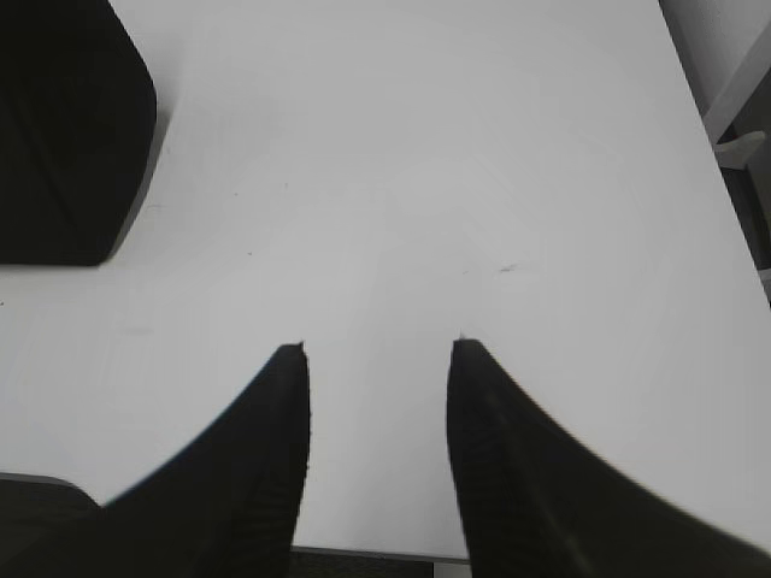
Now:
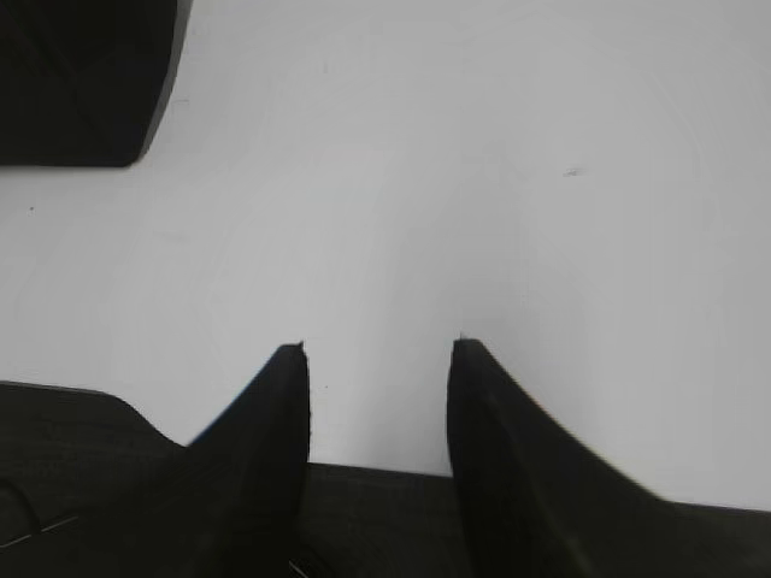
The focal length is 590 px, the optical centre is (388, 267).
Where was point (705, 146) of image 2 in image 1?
[616, 242]
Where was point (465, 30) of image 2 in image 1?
[408, 150]
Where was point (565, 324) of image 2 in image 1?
hidden
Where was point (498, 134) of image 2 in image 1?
[439, 233]
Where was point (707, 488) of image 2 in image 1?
hidden
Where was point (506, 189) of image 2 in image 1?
[449, 280]
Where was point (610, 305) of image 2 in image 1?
[547, 380]
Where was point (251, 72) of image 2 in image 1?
[219, 183]
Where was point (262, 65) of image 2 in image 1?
[229, 177]
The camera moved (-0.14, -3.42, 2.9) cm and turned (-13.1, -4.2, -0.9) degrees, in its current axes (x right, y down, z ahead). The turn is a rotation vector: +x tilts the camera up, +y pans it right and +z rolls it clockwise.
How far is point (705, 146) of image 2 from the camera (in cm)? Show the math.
Match in image 1: (616, 242)
Lens distortion: small
Corrected for the turn = (616, 242) rotated by (13.1, 4.2, 0.9) degrees = (679, 104)
Disparity in y = 104 - 146 = -42 px
Pixels from centre = 104 - 267 = -163 px
Depth = (focal length × move down - pixels from centre × move ahead) / disparity = (590 × (-3.42) - (-163) × 2.9) / (-42) = (-2017.8 - (-472.7)) / (-42) = -1545.1 / (-42) = 36.8 cm
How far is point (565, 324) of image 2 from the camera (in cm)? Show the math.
Match in image 1: hidden, so can't triangulate
Depth ≈ 34.0 cm
